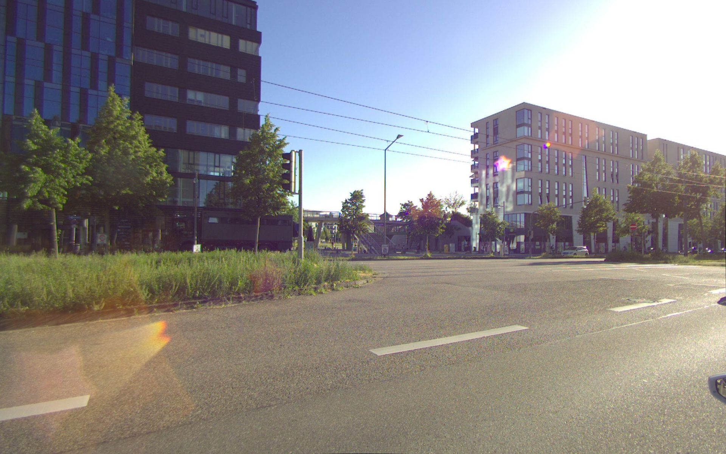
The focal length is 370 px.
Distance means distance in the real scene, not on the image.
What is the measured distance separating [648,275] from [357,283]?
11.6 meters

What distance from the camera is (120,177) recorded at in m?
25.0

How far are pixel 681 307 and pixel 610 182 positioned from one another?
3248 inches

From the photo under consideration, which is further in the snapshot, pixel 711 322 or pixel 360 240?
pixel 360 240

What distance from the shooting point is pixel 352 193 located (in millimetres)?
34120

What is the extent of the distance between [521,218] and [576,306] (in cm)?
6172

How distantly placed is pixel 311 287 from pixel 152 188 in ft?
74.5

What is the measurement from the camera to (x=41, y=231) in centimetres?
3401

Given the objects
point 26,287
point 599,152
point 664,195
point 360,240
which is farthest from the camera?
point 599,152

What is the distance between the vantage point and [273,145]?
29905 mm

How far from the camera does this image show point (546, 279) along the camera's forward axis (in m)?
12.6

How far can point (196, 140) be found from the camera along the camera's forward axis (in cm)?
4028

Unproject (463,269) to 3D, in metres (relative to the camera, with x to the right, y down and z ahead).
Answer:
(4.05, 1.58, 15.41)

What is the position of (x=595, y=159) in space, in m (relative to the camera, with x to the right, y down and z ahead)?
(46.09, -13.51, 74.75)

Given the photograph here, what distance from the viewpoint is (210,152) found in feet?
139

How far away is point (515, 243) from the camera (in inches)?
2584

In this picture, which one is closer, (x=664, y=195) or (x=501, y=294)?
(x=501, y=294)

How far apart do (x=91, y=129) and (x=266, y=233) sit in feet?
46.0

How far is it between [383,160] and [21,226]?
129 feet

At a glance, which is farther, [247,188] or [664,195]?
[664,195]

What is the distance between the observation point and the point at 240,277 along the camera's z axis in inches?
325

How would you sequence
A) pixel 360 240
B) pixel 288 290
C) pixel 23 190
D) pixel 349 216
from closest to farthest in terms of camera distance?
pixel 288 290, pixel 23 190, pixel 349 216, pixel 360 240

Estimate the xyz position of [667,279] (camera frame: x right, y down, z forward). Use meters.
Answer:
(10.86, 1.70, 13.41)
